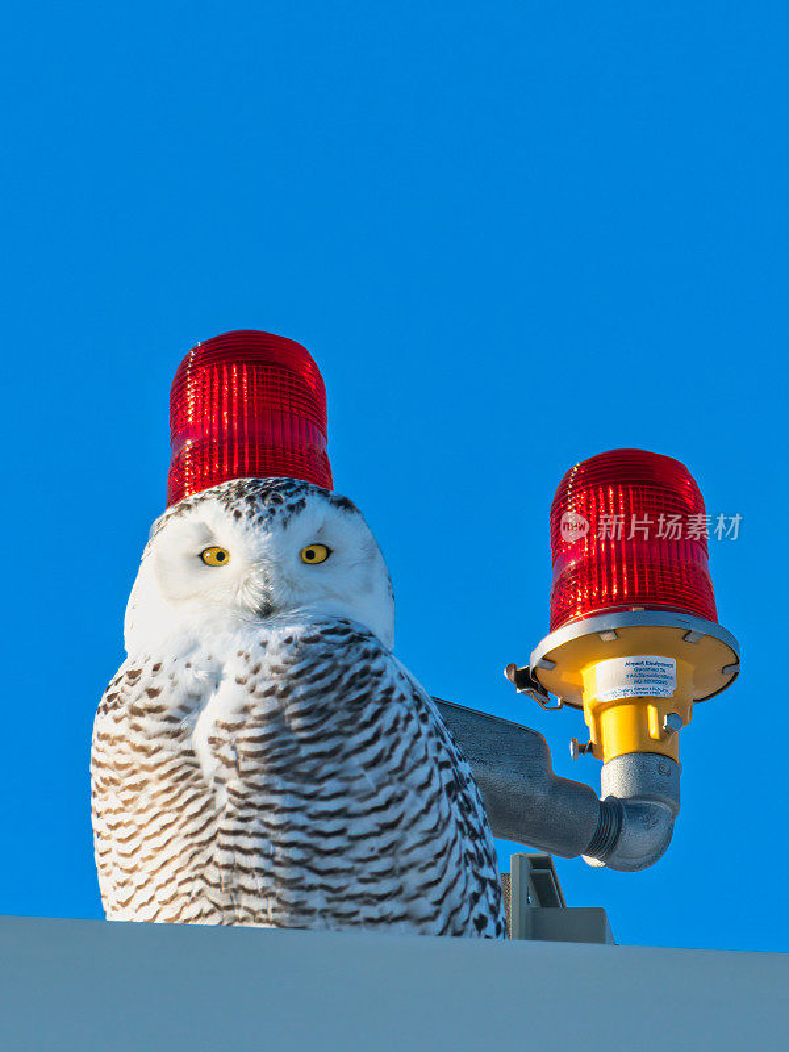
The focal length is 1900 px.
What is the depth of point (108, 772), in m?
1.251
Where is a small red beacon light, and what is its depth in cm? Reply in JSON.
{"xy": [630, 608], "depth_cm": 154.9}
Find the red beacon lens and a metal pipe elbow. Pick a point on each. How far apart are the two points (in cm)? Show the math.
Red beacon lens: at (629, 539), depth: about 157.7 cm
Metal pipe elbow: at (635, 812), depth: about 157.0 cm
Difference in the image plane: about 22.5 cm
Depth difference = 157.7 - 157.0 = 0.7 cm
Total distance = sqrt(difference in the image plane^2 + depth difference^2) = sqrt(22.5^2 + 0.7^2) = 22.5 cm
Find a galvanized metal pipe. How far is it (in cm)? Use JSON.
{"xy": [566, 798], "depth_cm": 158.8}
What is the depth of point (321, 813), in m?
1.208
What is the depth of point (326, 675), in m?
1.233
